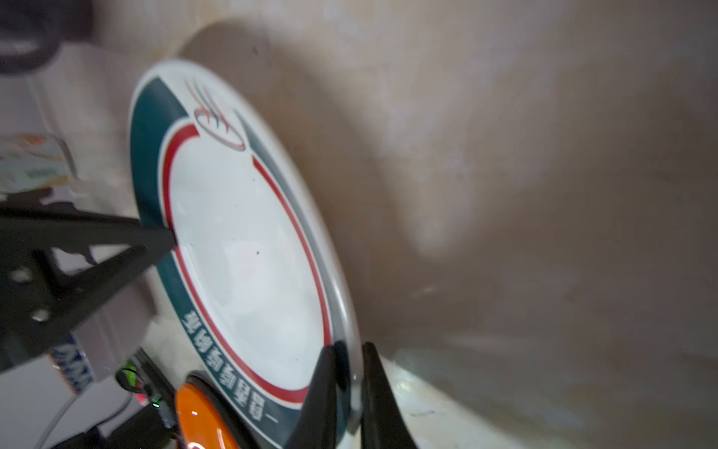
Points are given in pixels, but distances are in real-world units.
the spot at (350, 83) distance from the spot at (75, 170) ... 18.8 inches
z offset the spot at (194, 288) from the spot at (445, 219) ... 4.2 inches
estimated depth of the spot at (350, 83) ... 2.8 inches
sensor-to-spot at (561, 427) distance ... 2.7 inches
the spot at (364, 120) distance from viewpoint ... 2.9 inches
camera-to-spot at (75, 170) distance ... 13.9 inches
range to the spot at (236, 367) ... 6.4 inches
